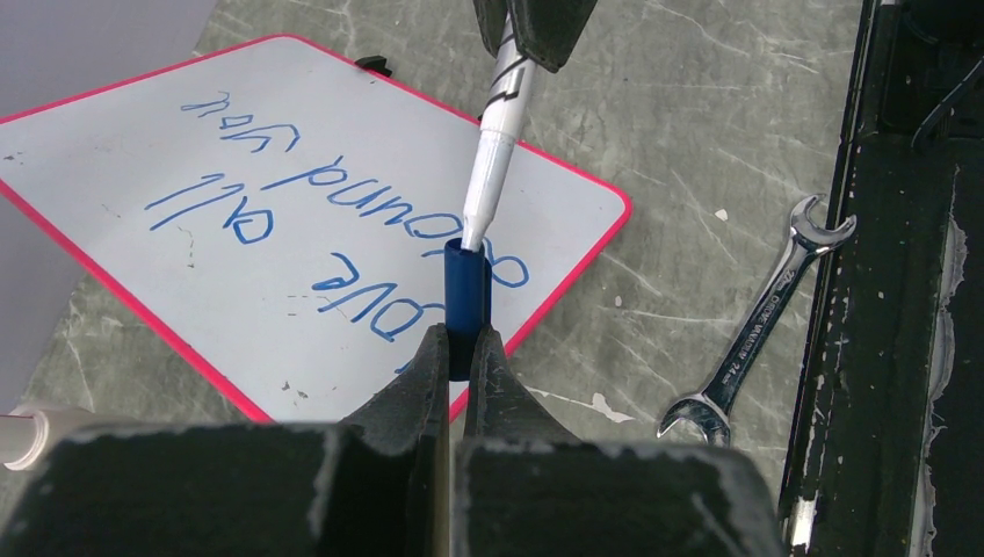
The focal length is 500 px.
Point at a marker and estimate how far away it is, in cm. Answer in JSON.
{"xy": [511, 87], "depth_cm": 11.8}
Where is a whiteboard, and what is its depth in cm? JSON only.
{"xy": [244, 180], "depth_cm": 36.0}
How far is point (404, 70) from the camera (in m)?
0.52
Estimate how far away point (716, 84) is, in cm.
42.7
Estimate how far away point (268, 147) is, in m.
0.39
